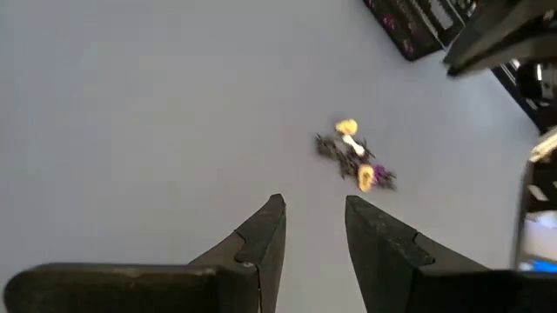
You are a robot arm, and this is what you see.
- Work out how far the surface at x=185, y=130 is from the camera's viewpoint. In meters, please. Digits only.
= 0.212
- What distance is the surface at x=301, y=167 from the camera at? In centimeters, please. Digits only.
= 25.4
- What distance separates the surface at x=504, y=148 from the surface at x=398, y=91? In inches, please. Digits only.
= 10.1
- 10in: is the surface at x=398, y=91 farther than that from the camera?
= Yes
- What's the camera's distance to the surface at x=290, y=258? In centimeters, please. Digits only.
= 22.2
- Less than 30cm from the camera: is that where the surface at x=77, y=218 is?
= Yes
